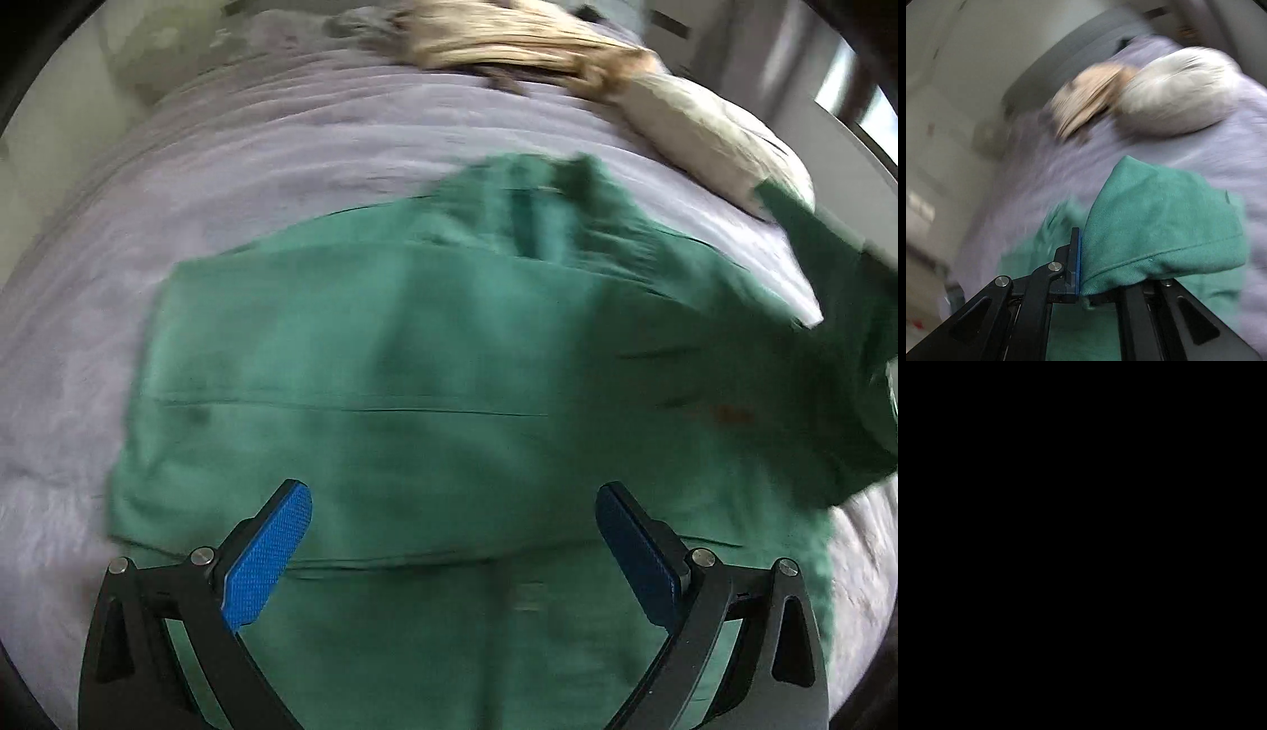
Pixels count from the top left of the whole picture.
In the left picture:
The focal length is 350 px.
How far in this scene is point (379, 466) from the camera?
15.2 centimetres

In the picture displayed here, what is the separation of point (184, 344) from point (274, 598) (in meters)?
0.158

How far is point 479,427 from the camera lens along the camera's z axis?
0.160m

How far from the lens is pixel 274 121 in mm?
305

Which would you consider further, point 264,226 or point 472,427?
point 264,226

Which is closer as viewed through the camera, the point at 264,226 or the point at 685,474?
the point at 685,474

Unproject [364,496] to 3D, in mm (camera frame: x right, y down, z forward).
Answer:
(-40, 53, 146)

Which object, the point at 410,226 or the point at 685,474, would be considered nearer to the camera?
the point at 685,474

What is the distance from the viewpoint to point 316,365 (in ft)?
0.559

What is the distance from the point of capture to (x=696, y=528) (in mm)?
144

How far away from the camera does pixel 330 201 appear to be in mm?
233

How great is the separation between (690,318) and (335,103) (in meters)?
0.463

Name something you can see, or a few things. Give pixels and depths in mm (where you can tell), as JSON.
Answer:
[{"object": "large green garment", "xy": [427, 359], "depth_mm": 169}, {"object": "beige garment", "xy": [504, 34]}, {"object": "white pillow", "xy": [702, 123]}, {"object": "lilac sheet", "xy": [235, 157], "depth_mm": 267}]

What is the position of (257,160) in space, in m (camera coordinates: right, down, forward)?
(-0.205, -0.229, 0.262)

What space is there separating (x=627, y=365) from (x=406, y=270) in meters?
0.136

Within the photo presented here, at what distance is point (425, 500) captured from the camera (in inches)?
5.73

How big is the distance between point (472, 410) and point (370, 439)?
5.0cm

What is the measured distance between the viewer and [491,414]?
162mm
